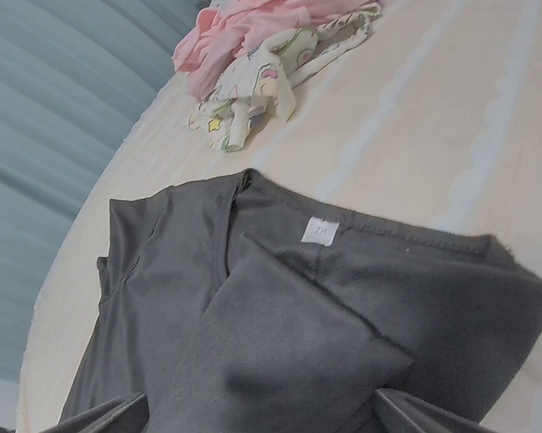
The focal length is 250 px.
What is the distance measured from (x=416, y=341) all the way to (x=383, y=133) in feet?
0.43

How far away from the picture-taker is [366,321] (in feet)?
0.32

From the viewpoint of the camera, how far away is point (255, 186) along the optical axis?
0.20 meters

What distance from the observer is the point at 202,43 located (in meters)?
0.30

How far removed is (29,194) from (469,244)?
176.4 cm

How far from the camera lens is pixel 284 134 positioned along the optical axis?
0.736 feet

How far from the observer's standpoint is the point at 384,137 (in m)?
0.16

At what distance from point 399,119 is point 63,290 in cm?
79.1

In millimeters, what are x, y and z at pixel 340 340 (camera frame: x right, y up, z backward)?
(30, -51, -95)

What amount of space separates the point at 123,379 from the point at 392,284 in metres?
0.23

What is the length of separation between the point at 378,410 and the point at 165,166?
16.09 inches

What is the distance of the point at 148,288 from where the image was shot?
0.724 feet

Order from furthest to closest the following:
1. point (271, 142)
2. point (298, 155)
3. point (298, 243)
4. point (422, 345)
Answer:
point (271, 142) → point (298, 155) → point (298, 243) → point (422, 345)

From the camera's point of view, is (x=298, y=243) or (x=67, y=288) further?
(x=67, y=288)

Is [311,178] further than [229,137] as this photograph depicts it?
No

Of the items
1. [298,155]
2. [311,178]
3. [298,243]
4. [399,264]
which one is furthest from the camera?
[298,155]

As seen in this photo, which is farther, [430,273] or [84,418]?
[430,273]

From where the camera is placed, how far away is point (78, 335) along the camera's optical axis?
309 mm

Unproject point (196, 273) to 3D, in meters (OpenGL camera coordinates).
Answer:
(-0.057, -0.043, -0.185)

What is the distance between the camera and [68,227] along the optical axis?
4.154ft

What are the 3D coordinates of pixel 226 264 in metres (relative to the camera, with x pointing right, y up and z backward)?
(-0.031, -0.033, -0.172)

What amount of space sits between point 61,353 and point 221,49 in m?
0.57

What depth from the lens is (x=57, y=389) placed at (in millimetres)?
282
